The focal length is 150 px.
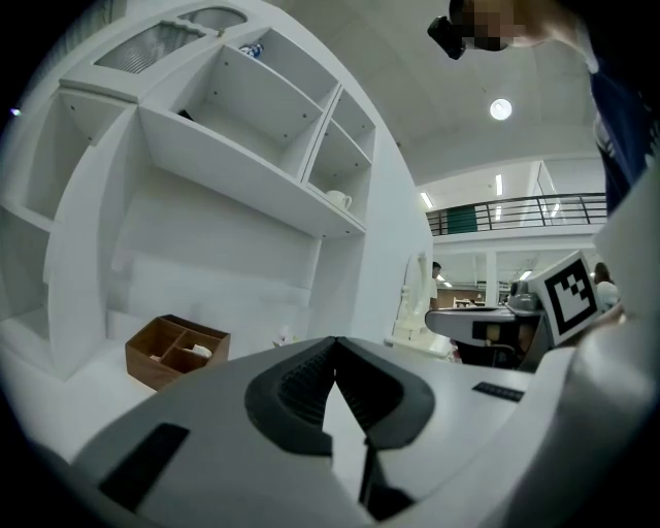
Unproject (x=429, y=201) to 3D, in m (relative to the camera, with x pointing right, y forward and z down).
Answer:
(3.252, 4.456, -2.028)

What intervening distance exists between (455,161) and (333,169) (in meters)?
5.043

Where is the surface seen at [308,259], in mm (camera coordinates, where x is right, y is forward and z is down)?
(-98, 680, -15)

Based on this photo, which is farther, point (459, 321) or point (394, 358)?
point (459, 321)

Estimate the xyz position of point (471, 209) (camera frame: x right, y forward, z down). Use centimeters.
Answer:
(376.0, 320.3, -141.9)

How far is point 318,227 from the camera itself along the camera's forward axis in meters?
0.576

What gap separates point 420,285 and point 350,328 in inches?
57.75

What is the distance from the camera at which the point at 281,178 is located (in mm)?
323

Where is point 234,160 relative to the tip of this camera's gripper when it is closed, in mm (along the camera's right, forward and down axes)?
(-215, 158, -275)

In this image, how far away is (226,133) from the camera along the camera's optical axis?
1.276 feet

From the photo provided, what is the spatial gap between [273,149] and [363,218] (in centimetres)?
45.4

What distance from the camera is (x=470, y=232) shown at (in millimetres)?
3042

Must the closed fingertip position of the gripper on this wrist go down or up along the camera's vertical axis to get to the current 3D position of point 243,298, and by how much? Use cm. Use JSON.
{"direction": "down", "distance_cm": 6.9}

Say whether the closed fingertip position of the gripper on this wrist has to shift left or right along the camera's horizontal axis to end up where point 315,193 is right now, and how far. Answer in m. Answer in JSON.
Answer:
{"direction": "left", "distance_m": 0.049}

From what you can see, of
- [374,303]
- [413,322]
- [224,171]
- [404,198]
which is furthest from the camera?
[404,198]

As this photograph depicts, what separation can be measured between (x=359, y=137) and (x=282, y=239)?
2.273ft

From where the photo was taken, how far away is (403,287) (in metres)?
1.282

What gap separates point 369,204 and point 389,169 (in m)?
0.929

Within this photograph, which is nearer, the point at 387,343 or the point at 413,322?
the point at 387,343

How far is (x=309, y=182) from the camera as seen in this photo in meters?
0.652

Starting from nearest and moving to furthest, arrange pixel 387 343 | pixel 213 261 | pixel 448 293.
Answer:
pixel 213 261, pixel 387 343, pixel 448 293

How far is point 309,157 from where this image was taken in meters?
0.368

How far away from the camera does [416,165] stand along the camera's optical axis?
4039mm

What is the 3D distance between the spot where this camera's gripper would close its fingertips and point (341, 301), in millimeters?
434

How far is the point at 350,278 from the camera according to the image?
53.4 centimetres

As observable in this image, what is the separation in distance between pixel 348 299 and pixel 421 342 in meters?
0.944

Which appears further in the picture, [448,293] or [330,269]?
[448,293]
